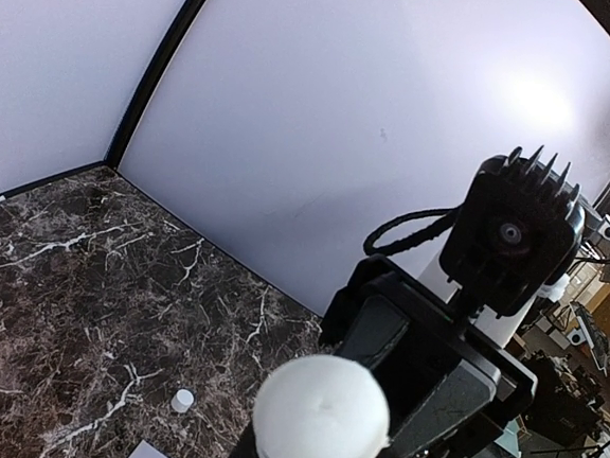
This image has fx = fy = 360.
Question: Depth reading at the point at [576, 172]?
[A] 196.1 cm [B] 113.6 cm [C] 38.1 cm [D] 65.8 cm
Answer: [D]

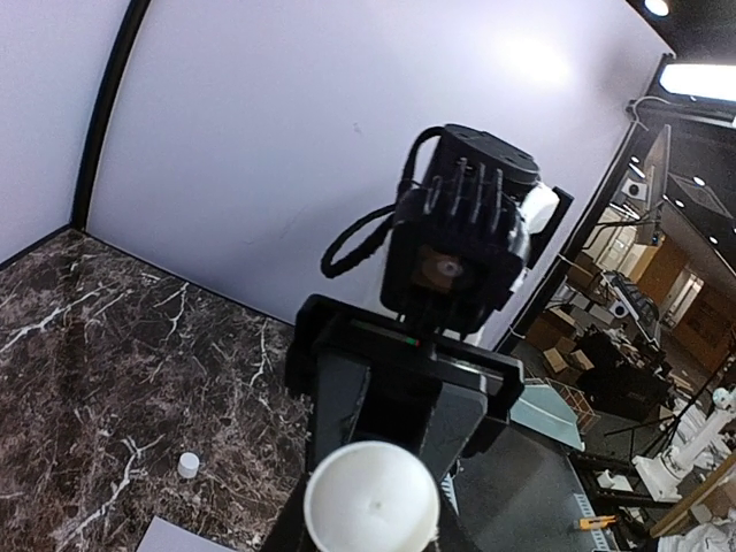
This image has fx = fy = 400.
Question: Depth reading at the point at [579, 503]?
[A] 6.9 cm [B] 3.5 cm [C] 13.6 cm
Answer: [A]

